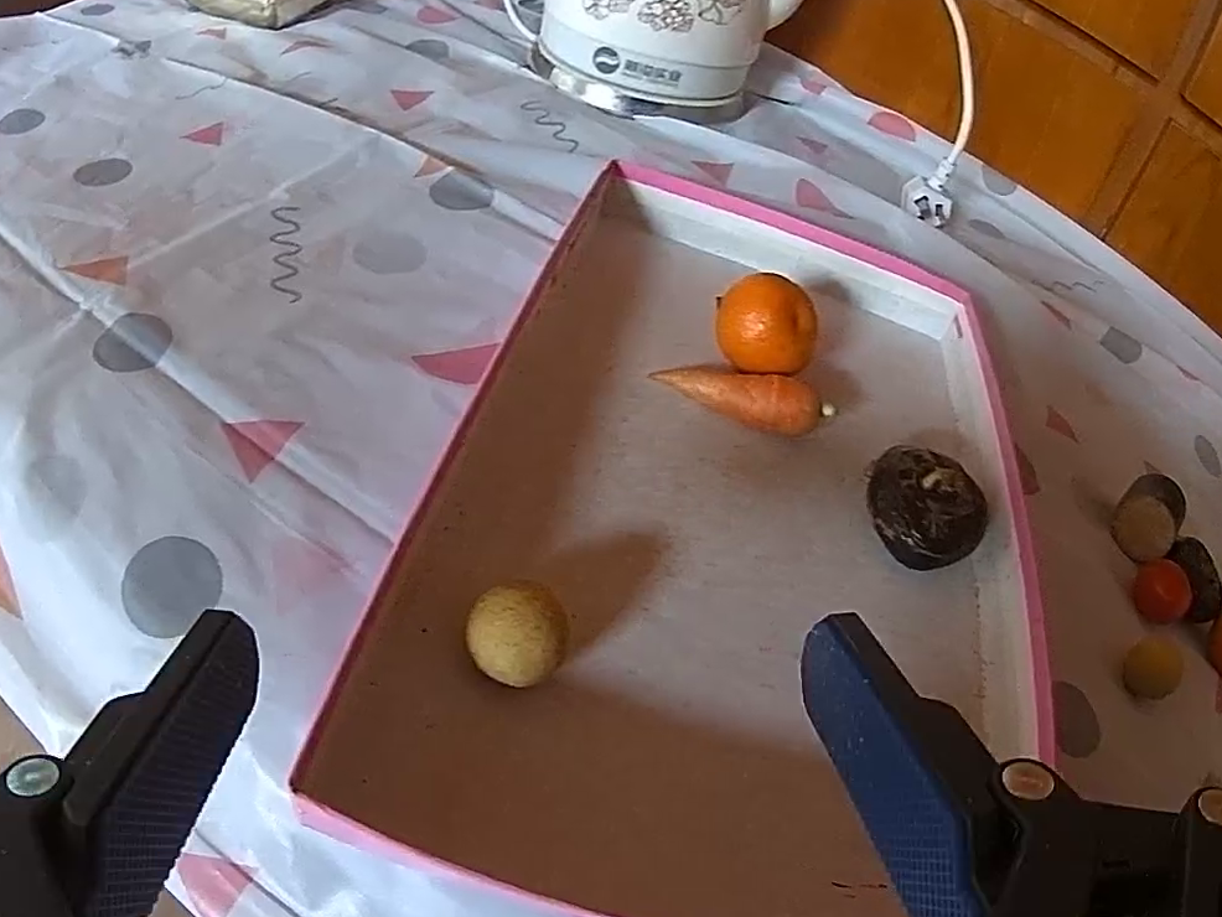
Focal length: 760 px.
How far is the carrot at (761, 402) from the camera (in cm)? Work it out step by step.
Actual size ≈ 5.4 cm
Edge pixels: (677, 392), (826, 411)
Size in the image = sqrt((826 - 677)^2 + (411 - 392)^2) = 150 px
Distance = focal length * actual size / size in the image = 760 * 5.4 / 150 = 27.4 cm
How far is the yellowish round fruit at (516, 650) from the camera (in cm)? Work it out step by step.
Actual size ≈ 2.6 cm
Edge pixels: (516, 583), (516, 688)
Size in the image = 688 - 583 = 105 px
Distance = focal length * actual size / size in the image = 760 * 2.6 / 105 = 18.8 cm
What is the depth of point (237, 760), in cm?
16.9
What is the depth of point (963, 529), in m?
0.22
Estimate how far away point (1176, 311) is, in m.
0.42
